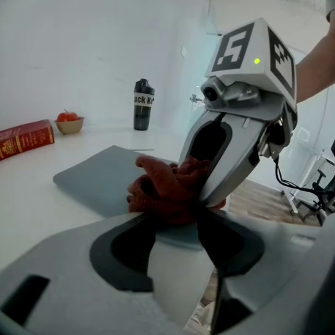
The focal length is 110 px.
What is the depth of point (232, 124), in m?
0.114
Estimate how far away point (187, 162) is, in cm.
13.1
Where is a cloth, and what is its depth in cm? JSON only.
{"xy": [168, 187], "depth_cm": 9.2}
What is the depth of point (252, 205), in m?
1.374
